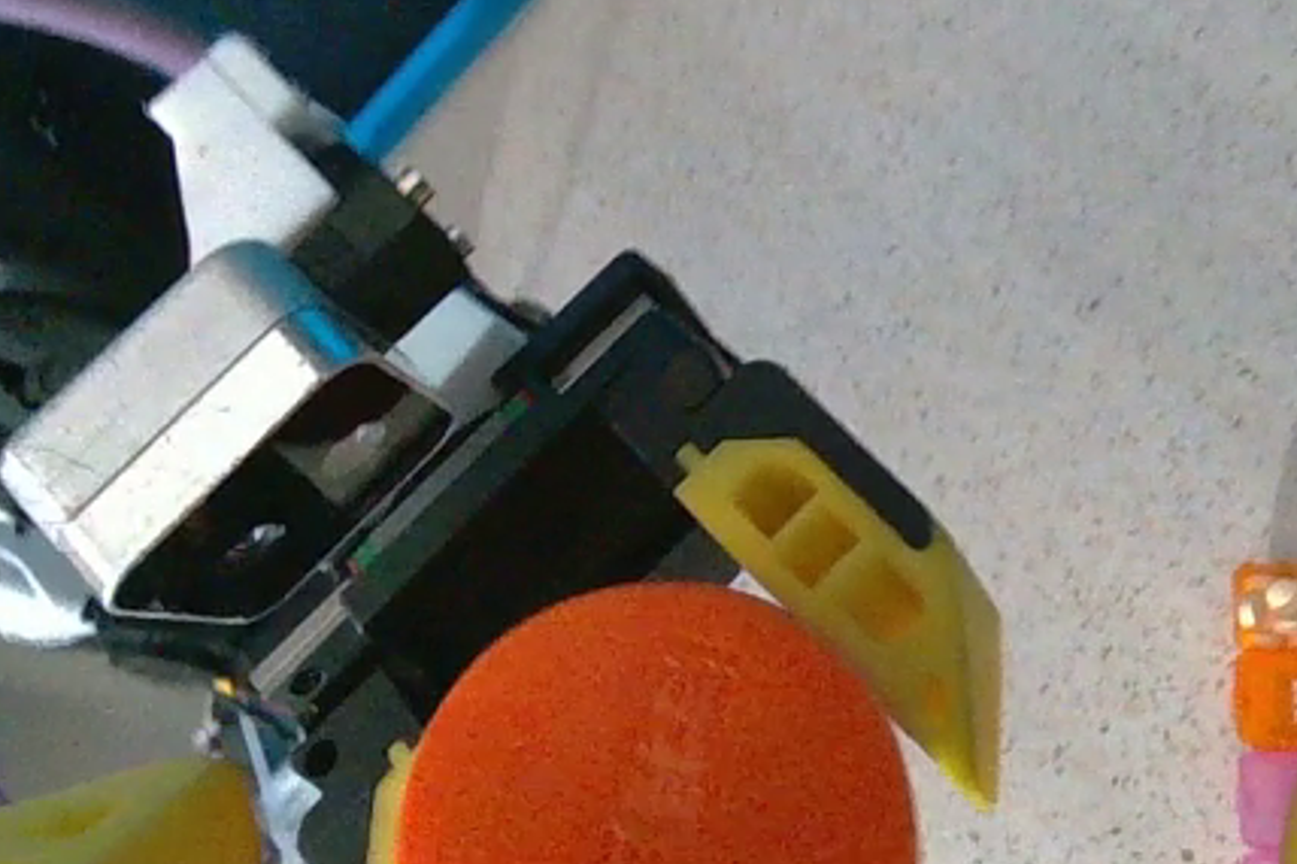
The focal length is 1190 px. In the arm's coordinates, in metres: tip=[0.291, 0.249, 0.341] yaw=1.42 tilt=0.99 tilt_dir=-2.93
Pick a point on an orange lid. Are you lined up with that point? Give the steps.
Orange lid: at (656, 841)
Going straight down, the gripper lands at: (863, 831)
Gap right in the image ~ -0.016 m
Gap up in the image ~ 0.000 m
Image right, in the arm's axes = (cos(yaw), sin(yaw)) = (cos(1.42), sin(1.42)) = (0.150, 0.989)
Image up, in the arm's axes = (-sin(yaw), cos(yaw)) = (-0.989, 0.150)
Move = gap right * image right + gap up * image up = -0.016 * (0.150, 0.989) + 0.000 * (-0.989, 0.150) = (-0.002, -0.016) m
Goal = tip + move = (0.291, 0.249) + (-0.002, -0.016) = (0.289, 0.233) m
Length of the move = sqrt((-0.002)**2 + (-0.016)**2) = 0.016 m
Lined up (within 0.02 m)? 0.016 < 0.02, so yes
